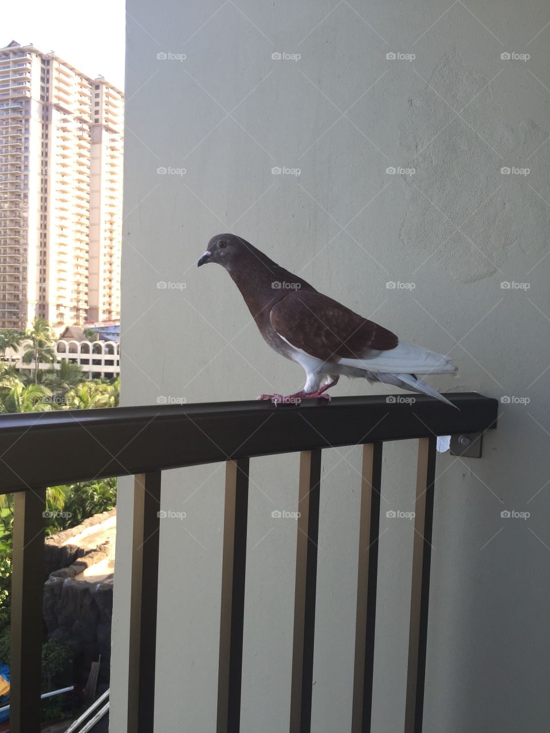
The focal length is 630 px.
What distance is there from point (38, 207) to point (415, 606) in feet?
92.9

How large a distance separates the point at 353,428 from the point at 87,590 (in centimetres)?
1654

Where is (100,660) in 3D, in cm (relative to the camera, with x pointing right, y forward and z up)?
(-464, 1670, -783)

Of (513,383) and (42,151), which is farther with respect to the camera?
(42,151)

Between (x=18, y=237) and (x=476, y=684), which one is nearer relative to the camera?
(x=476, y=684)

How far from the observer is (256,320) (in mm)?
1110

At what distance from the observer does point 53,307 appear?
25.9 metres

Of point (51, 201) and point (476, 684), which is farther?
point (51, 201)

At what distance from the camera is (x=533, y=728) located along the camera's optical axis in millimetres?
1321

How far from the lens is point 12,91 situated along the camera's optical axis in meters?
25.1

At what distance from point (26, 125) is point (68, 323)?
808cm

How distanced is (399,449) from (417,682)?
0.52 m

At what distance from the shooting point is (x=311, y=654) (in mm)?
866

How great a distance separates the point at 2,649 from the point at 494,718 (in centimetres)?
1875

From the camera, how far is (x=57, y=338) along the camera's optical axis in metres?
26.3

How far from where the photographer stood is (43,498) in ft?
1.67

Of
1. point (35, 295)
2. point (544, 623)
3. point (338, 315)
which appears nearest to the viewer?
point (338, 315)

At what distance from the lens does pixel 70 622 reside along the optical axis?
610 inches

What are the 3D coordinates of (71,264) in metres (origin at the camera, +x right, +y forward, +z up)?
(-8.50, 26.27, 4.28)

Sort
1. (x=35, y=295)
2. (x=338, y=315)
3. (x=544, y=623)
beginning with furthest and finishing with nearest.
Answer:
(x=35, y=295) → (x=544, y=623) → (x=338, y=315)

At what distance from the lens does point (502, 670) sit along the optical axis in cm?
137

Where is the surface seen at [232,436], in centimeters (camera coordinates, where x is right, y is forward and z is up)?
(-5, 69, -8)

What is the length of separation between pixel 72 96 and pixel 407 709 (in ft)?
94.9
